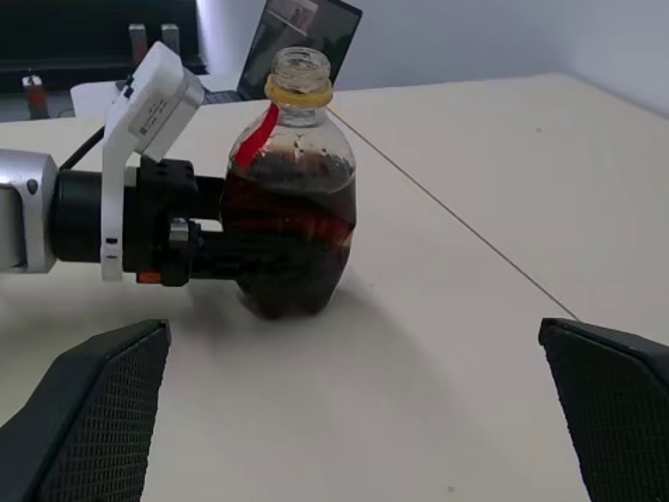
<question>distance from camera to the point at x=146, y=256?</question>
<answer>approx. 27.7 cm</answer>
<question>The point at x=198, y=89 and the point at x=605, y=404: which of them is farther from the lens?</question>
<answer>the point at x=198, y=89</answer>
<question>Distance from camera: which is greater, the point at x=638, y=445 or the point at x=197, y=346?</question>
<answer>the point at x=197, y=346</answer>
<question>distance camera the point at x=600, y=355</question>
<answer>approx. 8.7 cm</answer>
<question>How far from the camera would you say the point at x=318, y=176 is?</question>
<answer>approx. 28.3 cm</answer>
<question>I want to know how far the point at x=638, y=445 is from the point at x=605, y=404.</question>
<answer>approx. 0.9 cm</answer>
